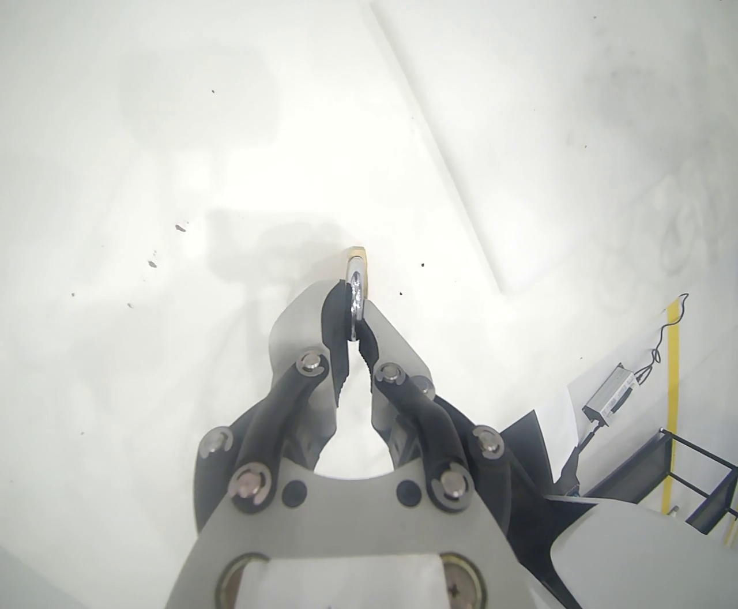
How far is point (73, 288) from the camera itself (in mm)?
135

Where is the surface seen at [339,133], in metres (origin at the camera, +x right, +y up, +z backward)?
(-0.010, 0.094, -0.149)

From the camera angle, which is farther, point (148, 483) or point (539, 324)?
point (539, 324)

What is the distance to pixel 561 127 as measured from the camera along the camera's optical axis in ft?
0.590

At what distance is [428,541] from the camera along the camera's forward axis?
0.062 m

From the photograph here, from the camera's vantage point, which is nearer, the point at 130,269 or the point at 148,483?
the point at 130,269

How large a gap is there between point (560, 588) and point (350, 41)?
23.96 inches

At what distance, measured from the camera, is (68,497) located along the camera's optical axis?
158 millimetres

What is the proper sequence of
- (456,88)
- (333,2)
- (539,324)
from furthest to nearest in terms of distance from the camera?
(539,324)
(456,88)
(333,2)

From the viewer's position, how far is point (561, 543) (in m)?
0.352

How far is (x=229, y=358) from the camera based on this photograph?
16.5 centimetres

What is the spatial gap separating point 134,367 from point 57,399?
4.8 cm

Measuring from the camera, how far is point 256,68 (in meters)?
0.133

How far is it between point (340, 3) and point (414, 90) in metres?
0.058

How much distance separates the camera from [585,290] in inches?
8.93

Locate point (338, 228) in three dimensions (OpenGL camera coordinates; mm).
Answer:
(-12, 44, -162)

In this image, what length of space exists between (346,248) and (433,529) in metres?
0.137

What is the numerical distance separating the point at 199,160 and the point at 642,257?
1.180 ft

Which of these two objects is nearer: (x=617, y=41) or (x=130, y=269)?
(x=130, y=269)

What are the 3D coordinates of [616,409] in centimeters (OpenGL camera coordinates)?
(120.1, -49.2, -120.7)

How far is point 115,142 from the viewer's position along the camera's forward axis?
0.125 meters

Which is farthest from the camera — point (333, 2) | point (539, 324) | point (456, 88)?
point (539, 324)

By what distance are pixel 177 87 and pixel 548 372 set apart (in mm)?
331
